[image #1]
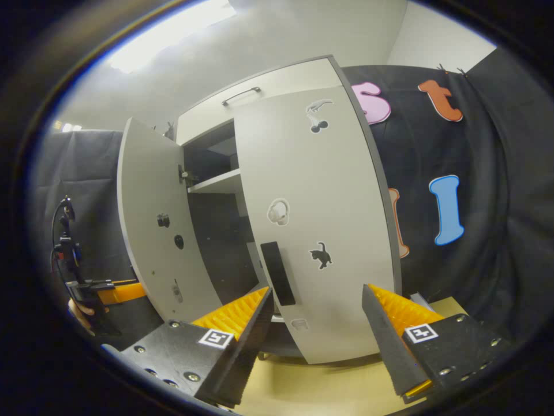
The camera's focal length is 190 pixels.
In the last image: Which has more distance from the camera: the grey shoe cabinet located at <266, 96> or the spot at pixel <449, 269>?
The spot at pixel <449, 269>

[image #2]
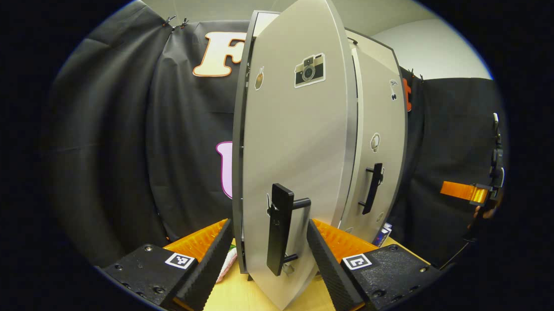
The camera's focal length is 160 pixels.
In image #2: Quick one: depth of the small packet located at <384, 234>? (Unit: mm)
About 385 mm

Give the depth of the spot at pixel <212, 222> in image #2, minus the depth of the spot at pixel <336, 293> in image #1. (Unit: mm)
315 mm

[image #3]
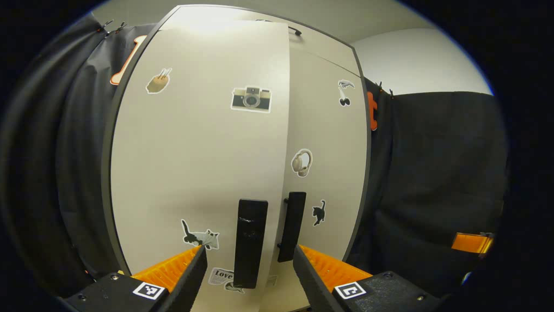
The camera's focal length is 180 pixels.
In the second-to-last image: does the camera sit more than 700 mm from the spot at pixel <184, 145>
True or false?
False

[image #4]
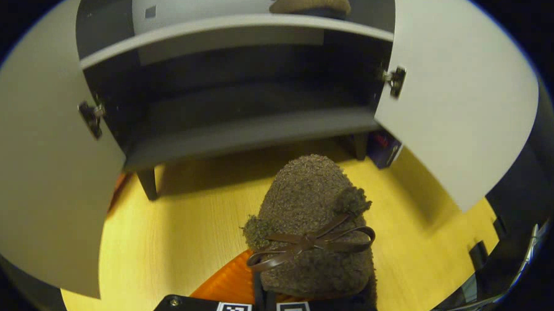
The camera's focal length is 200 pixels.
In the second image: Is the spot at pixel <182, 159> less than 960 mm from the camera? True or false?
True

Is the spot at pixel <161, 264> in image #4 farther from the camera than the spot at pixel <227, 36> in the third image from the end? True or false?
False

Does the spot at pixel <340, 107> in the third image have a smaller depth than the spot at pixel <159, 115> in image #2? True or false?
True

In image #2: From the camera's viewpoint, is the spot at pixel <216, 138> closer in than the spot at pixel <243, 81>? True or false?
False

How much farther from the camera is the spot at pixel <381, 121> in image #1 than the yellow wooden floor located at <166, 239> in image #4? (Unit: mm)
289 mm

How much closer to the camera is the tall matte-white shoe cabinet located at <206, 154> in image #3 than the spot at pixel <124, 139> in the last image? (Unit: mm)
72 mm

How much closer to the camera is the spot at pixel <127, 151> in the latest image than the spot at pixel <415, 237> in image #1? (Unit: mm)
276 mm

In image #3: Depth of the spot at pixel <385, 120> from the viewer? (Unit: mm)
About 1194 mm

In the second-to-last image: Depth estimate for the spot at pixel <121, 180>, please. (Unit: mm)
About 162 mm

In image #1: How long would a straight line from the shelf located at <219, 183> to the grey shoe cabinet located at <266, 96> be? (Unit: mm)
About 306 mm

